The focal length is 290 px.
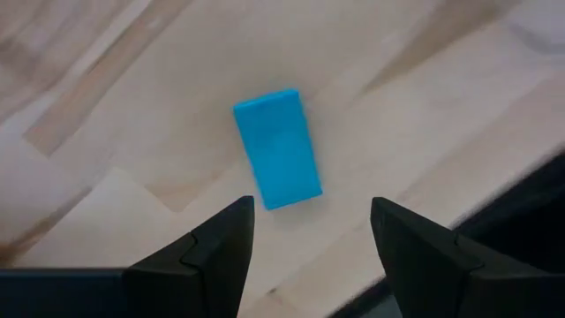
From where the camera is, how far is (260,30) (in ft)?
0.486

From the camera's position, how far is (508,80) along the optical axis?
17.3 cm

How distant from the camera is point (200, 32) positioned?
0.476 ft

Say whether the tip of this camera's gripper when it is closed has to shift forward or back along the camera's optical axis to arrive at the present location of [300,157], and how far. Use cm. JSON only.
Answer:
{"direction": "forward", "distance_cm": 4.9}

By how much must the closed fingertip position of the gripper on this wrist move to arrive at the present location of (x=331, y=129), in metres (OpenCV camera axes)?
(0.018, -0.038, 0.061)

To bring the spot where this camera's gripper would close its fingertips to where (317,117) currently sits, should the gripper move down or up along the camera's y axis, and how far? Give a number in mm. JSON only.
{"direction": "up", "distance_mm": 45}

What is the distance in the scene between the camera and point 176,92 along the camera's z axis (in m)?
0.154

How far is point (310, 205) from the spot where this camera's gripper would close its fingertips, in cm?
7.8

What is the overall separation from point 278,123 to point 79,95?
10.5 cm

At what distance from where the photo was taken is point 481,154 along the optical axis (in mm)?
189

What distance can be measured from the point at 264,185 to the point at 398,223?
91 millimetres

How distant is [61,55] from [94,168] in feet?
0.200

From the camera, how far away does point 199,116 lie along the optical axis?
15.9 centimetres

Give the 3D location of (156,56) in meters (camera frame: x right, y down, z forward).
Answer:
(-0.066, -0.054, 0.146)

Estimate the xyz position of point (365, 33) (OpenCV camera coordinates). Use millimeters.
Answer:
(44, -70, 154)

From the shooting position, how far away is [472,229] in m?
0.210

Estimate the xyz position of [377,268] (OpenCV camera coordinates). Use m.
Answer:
(0.069, 0.080, 0.213)

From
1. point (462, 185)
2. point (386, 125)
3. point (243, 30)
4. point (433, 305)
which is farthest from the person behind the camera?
point (462, 185)

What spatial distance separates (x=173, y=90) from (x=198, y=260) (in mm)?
117

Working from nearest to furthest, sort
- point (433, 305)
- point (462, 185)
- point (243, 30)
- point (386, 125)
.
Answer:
point (433, 305)
point (243, 30)
point (386, 125)
point (462, 185)

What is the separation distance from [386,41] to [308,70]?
46 mm

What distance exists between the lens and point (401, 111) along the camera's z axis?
0.172m

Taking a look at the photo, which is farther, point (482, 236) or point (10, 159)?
point (482, 236)

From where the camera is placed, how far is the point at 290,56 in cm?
15.4

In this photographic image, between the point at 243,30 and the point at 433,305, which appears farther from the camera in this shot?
the point at 243,30

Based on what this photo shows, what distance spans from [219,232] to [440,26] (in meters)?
0.163

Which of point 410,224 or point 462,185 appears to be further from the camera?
point 462,185
